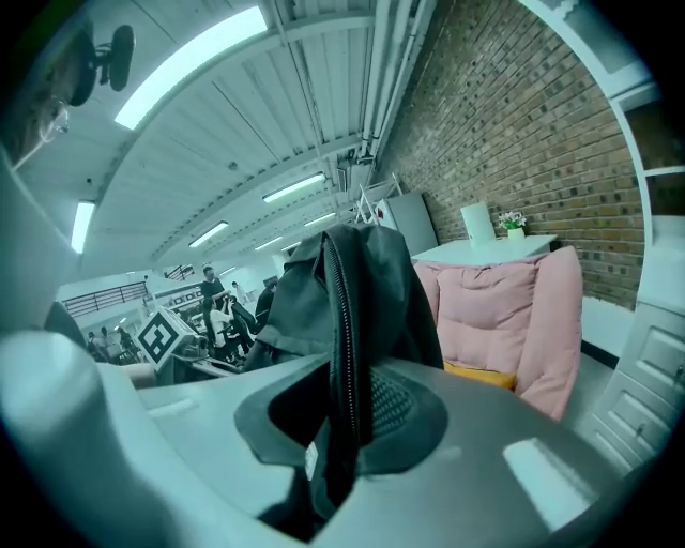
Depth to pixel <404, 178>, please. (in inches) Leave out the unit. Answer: 87.0
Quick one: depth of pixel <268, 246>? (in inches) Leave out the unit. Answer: 158.9
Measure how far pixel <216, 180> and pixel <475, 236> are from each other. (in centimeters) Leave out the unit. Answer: 332.7
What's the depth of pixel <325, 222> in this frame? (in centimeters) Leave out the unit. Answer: 409.3
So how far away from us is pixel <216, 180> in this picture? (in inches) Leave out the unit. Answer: 76.6
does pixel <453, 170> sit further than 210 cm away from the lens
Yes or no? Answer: no
